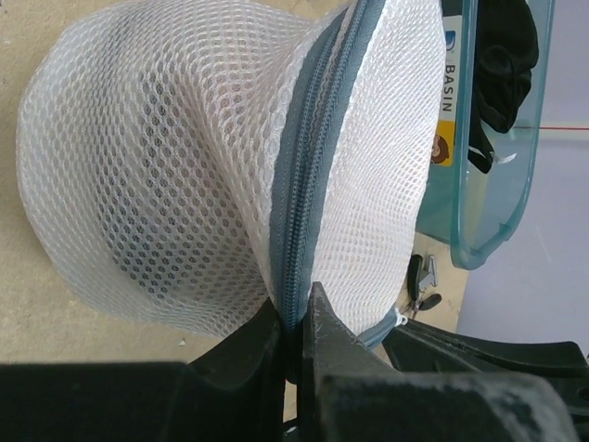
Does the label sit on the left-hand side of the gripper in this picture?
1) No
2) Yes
1) No
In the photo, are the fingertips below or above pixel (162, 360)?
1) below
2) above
2) above
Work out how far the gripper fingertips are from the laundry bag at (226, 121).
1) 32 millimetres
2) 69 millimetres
2) 69 millimetres
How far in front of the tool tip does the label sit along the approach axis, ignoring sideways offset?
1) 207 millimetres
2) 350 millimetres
1) 207 millimetres
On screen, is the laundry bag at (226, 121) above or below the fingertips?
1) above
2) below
1) above
